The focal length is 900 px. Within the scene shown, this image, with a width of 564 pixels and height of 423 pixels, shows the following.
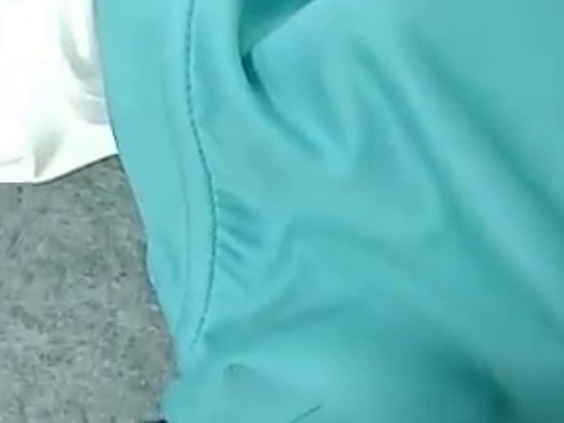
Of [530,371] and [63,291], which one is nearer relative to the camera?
[530,371]

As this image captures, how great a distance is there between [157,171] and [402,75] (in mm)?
70

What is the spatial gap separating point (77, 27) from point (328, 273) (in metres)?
0.088

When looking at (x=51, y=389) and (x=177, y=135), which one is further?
(x=51, y=389)

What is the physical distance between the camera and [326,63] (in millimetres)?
200

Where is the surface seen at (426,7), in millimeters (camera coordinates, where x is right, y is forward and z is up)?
(29, 194, 42)

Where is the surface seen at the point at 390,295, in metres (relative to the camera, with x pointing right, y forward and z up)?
(0.025, 0.210, -0.019)

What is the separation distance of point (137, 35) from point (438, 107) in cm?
7.5

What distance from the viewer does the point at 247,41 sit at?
213 millimetres

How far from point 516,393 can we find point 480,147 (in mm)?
53

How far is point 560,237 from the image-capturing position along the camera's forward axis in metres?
0.195

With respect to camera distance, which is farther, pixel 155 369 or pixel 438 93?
pixel 155 369

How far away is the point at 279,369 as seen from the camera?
8.33 inches

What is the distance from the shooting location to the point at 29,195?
0.266 metres

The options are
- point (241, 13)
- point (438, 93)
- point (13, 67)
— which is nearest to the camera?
point (438, 93)

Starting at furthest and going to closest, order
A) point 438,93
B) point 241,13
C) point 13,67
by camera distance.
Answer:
point 13,67
point 241,13
point 438,93

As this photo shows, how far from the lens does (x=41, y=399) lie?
0.254 metres

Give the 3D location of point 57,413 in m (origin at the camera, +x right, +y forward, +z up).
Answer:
(-0.065, 0.253, -0.058)

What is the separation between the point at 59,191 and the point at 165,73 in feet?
0.226

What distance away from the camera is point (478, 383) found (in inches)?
7.83

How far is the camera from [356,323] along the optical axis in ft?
0.704

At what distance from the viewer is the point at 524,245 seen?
0.190 metres
